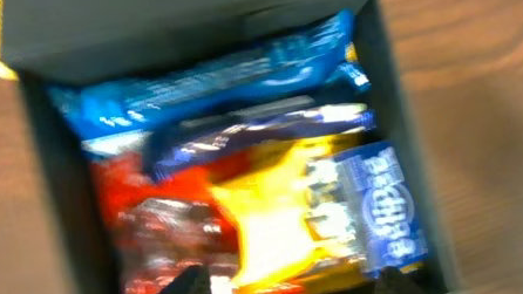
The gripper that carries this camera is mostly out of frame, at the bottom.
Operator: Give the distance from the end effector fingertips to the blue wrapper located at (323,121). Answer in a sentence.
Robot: The blue wrapper located at (323,121) sits 0.137 metres from the gripper's fingertips.
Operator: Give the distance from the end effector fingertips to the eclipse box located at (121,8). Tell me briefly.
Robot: The eclipse box sits 0.171 metres from the gripper's fingertips.
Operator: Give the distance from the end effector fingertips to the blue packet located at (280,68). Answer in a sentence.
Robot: The blue packet located at (280,68) sits 0.150 metres from the gripper's fingertips.
